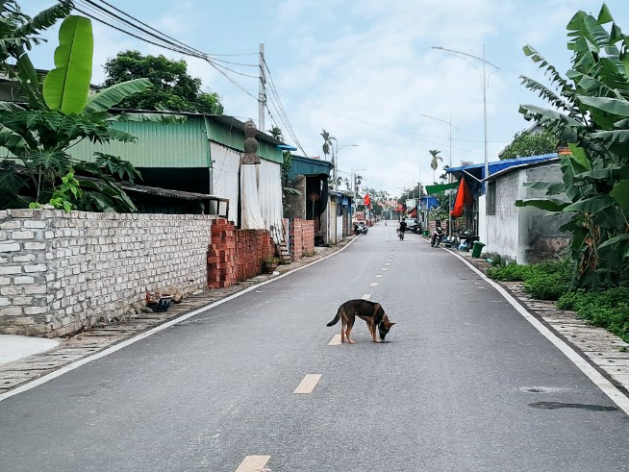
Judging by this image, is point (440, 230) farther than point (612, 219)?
Yes

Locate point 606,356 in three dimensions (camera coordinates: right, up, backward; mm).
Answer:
(3944, -1623, -12302)

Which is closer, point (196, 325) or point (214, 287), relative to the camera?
point (196, 325)

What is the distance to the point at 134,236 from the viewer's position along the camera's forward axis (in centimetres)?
1865

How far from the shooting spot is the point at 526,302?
20508 millimetres

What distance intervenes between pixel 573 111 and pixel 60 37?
32.6 feet

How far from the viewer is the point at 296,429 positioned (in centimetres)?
796

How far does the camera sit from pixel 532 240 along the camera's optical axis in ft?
103

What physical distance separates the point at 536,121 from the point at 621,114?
4.67m

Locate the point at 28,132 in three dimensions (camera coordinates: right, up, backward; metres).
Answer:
(-5.09, 1.84, -17.08)

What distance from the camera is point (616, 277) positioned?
20880 millimetres

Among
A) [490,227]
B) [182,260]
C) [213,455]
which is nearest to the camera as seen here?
[213,455]

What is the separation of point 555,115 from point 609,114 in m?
1.26

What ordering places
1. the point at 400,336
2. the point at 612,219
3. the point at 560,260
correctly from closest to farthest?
the point at 400,336
the point at 612,219
the point at 560,260

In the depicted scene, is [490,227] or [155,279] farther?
[490,227]

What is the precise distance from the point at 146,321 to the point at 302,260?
84.8 ft

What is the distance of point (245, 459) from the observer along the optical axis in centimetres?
700

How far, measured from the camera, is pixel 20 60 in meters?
17.4

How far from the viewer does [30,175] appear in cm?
1731

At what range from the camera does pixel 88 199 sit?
60.4 feet

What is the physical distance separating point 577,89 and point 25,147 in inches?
383

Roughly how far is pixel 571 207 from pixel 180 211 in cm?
1633

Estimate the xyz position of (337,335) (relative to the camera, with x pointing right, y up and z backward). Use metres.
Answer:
(0.36, -1.55, -14.47)
